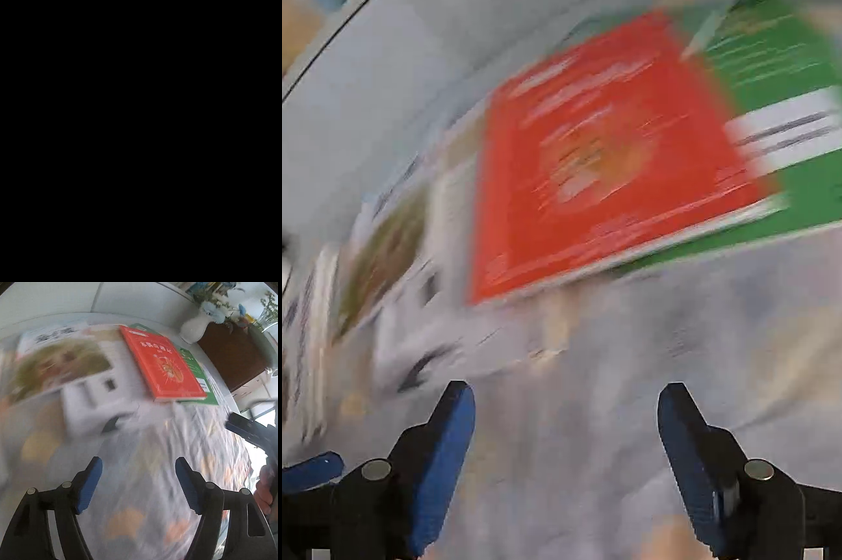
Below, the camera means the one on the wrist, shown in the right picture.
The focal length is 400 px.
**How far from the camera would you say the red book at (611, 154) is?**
24.1 cm.

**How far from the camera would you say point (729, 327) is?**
16.5 cm.

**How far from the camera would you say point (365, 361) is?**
30.9 cm.

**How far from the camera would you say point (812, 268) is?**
15.1 cm.

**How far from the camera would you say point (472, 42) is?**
42.2 cm.

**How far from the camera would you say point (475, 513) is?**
19.6 cm.

